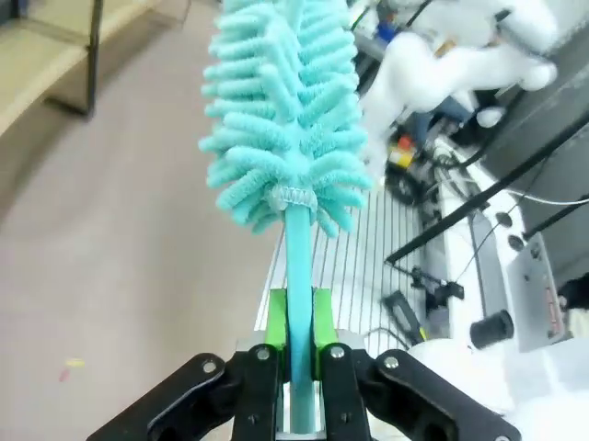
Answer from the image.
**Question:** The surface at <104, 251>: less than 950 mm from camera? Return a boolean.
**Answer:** true

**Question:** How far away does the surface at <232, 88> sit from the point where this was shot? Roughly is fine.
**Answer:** approx. 129 mm

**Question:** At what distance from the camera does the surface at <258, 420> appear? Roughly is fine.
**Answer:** approx. 78 mm

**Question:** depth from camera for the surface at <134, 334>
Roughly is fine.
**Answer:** approx. 412 mm

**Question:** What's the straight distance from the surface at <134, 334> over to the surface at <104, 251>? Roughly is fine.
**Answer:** approx. 133 mm

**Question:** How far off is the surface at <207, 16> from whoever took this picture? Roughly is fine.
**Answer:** approx. 819 mm

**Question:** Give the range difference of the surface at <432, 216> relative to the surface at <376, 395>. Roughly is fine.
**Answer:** approx. 934 mm

